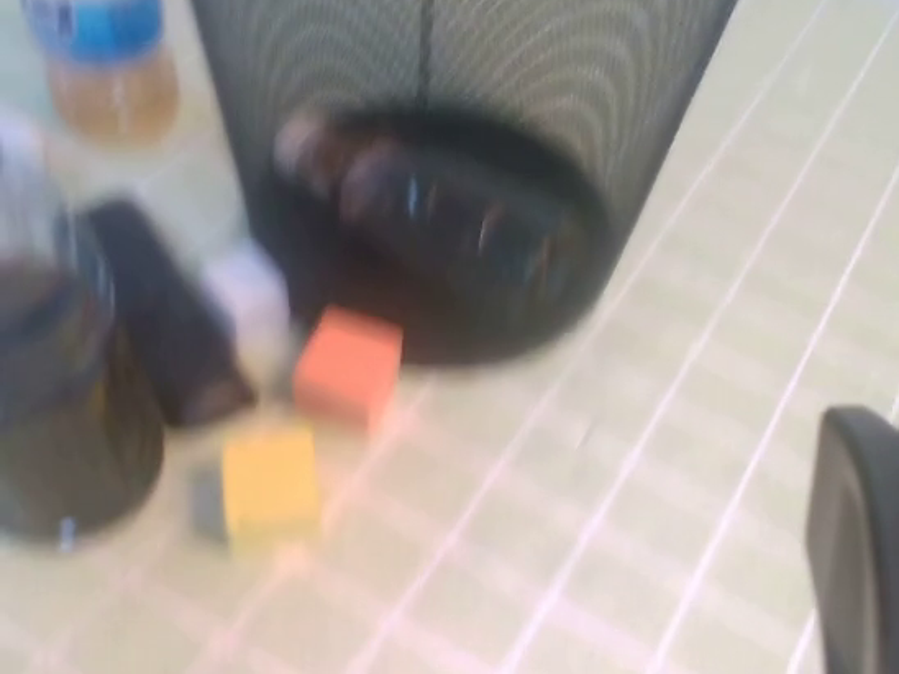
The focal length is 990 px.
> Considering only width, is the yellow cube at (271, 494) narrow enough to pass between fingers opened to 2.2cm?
no
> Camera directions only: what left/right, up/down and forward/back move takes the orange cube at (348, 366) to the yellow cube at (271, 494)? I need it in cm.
left: 2.2cm, down: 4.6cm, back: 4.3cm
